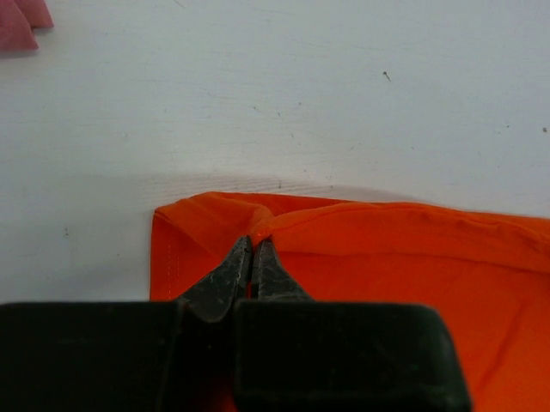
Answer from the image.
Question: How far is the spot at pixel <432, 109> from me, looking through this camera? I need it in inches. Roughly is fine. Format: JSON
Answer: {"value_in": 12}

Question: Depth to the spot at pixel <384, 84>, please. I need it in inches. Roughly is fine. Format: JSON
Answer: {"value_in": 11}

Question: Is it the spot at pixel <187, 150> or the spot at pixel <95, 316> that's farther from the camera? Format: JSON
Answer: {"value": "spot at pixel <187, 150>"}

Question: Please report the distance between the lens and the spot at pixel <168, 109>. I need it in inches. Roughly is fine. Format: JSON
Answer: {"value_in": 9}

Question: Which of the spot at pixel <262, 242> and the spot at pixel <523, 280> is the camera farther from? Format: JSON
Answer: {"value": "spot at pixel <523, 280>"}

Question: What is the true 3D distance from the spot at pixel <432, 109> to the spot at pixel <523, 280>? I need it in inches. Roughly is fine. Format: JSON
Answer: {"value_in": 7}

